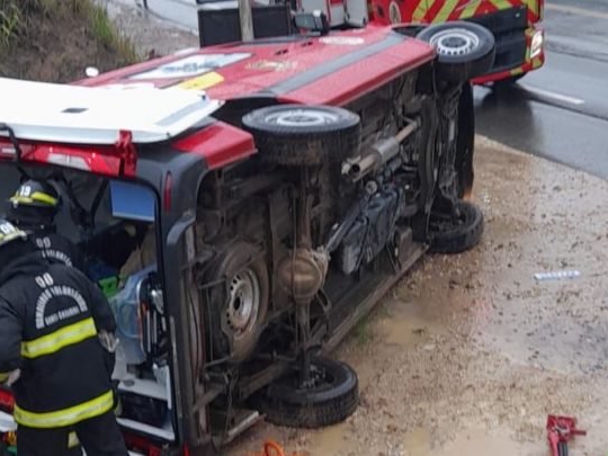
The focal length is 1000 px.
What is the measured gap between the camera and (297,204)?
5.19 metres

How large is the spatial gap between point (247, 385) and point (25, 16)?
7623 millimetres

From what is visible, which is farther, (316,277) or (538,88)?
(538,88)

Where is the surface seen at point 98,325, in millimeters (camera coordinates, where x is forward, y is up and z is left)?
(4228, -413, 866)

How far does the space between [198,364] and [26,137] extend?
4.11 feet

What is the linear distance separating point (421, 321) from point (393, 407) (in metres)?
1.19

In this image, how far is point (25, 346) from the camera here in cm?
399

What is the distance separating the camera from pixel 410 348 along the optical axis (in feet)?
20.2

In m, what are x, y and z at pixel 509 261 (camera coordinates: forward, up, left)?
(7.45, -0.25, -1.53)

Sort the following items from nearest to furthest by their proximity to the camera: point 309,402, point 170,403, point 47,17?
point 170,403, point 309,402, point 47,17

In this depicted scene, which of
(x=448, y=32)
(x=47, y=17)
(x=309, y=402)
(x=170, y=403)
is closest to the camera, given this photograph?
(x=170, y=403)

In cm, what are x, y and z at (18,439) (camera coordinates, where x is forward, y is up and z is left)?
(420, -89, 119)

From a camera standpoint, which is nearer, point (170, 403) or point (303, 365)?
point (170, 403)

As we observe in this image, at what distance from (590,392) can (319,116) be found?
216 centimetres

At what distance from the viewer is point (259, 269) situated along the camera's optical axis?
494cm

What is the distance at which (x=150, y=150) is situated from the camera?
14.1 ft

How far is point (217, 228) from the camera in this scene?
4.55m

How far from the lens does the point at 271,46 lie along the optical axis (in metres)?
6.87

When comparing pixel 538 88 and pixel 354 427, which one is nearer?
pixel 354 427

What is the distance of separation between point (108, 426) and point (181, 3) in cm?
1735

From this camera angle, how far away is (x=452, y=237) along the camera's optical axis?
748cm

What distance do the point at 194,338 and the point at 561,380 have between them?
7.77 feet

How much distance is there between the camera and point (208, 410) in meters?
4.76
